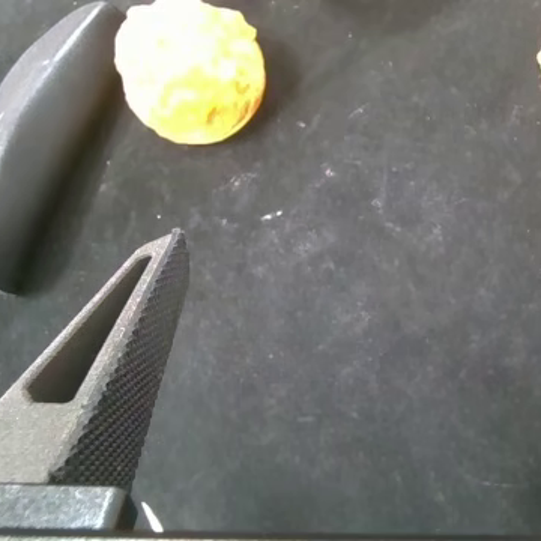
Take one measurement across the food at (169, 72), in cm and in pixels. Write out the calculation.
Real span ~ 7.3 cm
Opposite edges: (119, 72), (263, 72)
Span in the image = 263 - 119 = 144 px
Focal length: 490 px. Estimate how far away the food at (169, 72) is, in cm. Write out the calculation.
Distance from the camera = focal length * real span / span in the image = 490 * 7.3 / 144 = 24.8 cm
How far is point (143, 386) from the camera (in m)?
0.10
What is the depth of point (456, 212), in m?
0.23
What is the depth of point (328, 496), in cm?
19.4
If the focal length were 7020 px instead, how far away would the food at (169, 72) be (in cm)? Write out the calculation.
Distance from the camera = focal length * real span / span in the image = 7020 * 7.3 / 144 = 355.9 cm
